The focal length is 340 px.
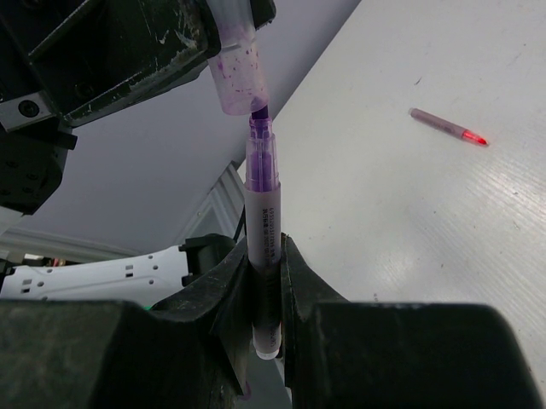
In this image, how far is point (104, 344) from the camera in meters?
0.032

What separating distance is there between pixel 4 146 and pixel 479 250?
15.40 inches

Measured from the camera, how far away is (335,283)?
1.429ft

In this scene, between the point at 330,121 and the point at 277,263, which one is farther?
the point at 330,121

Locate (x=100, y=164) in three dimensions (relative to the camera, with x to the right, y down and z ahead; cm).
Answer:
(-32.2, -6.9, 59.6)

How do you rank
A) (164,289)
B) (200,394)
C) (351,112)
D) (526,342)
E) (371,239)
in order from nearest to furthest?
1. (200,394)
2. (526,342)
3. (164,289)
4. (371,239)
5. (351,112)

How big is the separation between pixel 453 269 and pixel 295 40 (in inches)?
18.37

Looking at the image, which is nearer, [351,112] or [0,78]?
[0,78]

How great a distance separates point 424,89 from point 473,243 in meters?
0.209

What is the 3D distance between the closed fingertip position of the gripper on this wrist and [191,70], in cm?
8.4

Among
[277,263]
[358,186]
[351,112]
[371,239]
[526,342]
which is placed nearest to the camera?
[277,263]

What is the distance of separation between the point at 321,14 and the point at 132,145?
1.336 feet

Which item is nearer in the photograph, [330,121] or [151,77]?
[151,77]

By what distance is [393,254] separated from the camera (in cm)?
39.0

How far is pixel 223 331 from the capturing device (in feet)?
0.223

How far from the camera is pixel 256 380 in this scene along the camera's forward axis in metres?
0.483

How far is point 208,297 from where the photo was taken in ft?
0.267

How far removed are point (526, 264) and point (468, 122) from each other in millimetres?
165

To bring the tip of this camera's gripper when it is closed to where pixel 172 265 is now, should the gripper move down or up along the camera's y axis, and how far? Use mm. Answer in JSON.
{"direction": "down", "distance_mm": 57}

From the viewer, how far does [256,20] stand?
0.074 meters

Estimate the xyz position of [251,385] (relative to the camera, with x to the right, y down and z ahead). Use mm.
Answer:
(-42, 268, 486)

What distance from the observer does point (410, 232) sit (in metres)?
0.383

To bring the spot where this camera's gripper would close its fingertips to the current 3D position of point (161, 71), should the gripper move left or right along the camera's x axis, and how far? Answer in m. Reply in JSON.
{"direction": "left", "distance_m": 0.025}

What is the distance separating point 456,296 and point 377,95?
29.0 cm

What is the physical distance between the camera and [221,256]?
0.420m

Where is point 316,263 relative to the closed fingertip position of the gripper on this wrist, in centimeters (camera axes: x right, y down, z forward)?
(5.6, 6.7, 32.0)

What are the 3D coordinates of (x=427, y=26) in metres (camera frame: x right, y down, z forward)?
(0.202, -0.240, 0.452)
